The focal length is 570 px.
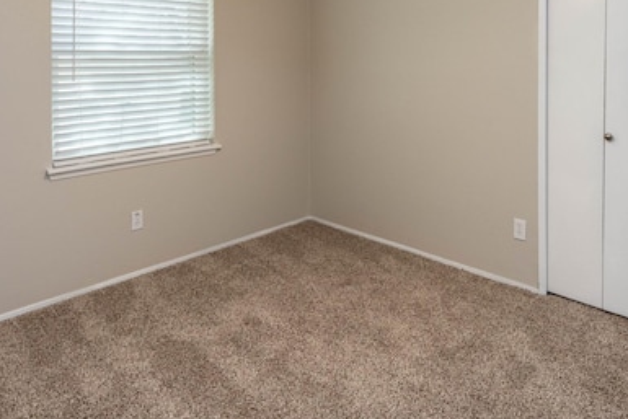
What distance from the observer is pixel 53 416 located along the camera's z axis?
2236 millimetres

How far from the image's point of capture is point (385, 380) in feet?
7.98

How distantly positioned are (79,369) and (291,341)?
945mm

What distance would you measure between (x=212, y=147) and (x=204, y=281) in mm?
939

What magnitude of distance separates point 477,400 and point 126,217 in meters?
2.30

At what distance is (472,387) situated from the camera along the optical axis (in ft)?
7.77

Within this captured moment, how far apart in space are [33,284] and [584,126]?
122 inches

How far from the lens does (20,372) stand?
2548 mm

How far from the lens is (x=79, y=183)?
3.28 metres

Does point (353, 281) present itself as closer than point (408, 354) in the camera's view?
No

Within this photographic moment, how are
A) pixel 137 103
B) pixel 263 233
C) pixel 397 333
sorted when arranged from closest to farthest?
pixel 397 333 → pixel 137 103 → pixel 263 233

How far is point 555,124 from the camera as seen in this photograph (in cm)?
305

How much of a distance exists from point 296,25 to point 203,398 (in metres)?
2.98

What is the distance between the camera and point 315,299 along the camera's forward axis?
3260 millimetres

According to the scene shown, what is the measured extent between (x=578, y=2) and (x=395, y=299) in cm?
188

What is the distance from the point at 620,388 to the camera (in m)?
2.33

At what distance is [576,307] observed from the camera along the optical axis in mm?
3076

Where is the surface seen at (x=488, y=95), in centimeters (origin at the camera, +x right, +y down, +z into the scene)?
(105, -69, 333)

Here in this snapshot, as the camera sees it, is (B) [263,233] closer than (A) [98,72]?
No

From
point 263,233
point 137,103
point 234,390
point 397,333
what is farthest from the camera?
point 263,233

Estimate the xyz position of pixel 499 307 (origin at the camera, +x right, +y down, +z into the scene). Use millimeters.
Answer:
(1018, 530, 3102)

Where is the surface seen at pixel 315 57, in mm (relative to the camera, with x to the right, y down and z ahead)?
(15, -1209, 4421)
